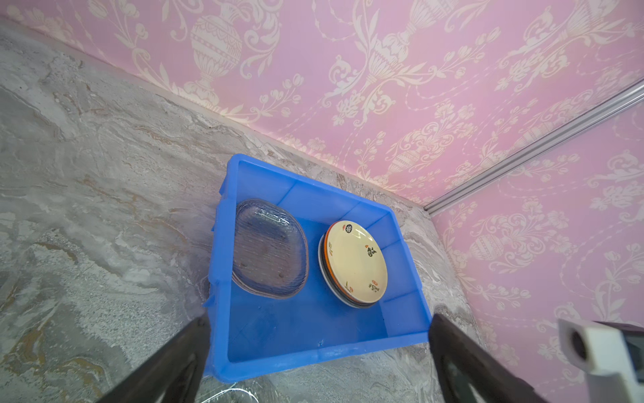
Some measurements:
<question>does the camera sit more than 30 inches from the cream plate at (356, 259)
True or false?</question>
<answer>False</answer>
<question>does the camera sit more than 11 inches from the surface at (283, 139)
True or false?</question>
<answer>True</answer>
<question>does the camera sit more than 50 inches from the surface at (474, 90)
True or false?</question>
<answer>False</answer>
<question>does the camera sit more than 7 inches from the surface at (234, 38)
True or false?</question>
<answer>True</answer>
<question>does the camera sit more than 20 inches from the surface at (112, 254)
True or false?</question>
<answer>False</answer>
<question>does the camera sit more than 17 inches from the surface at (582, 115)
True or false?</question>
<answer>True</answer>
